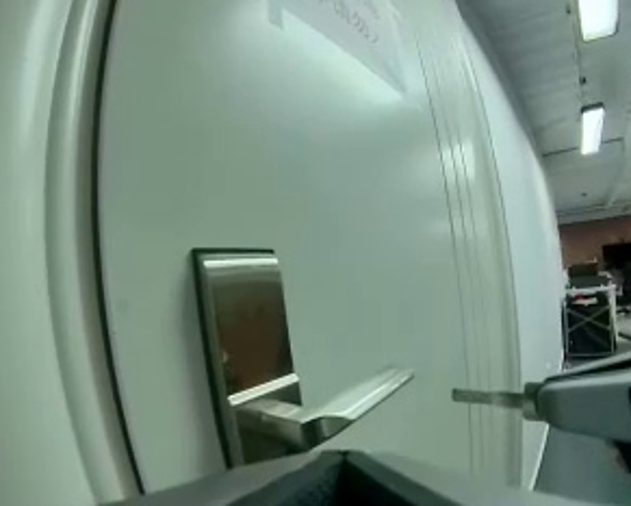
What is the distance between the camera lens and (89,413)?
14.5cm

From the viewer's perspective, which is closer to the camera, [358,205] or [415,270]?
[358,205]

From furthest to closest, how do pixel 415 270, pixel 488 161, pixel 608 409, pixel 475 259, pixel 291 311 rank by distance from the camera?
pixel 488 161 > pixel 475 259 > pixel 415 270 > pixel 291 311 > pixel 608 409

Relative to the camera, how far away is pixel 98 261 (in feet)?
0.55

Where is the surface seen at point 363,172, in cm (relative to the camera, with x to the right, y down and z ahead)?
(5.4, -9.3, 37.4)

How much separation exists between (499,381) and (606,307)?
306.7cm

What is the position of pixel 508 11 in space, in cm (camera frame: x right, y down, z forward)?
(100.1, -134.6, 142.7)

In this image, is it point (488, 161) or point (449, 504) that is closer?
point (449, 504)

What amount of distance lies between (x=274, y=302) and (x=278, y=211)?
79mm

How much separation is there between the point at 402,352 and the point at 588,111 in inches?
101.24

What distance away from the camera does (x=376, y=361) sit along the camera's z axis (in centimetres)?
33.5

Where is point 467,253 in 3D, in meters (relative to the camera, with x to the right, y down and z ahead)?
(0.301, -0.005, 0.612)

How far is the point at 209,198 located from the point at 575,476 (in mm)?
1992

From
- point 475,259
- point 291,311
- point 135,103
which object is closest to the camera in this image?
point 135,103

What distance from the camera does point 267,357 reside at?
22.1 cm

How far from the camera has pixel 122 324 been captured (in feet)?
0.56

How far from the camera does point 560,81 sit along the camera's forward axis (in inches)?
78.29

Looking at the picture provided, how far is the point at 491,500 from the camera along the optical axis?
5.7 cm

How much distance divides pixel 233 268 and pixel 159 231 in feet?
0.17

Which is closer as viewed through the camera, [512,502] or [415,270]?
[512,502]

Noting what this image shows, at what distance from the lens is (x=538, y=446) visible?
4.038ft

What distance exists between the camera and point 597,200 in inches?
139.66

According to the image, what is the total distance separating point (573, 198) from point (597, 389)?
191.66 inches
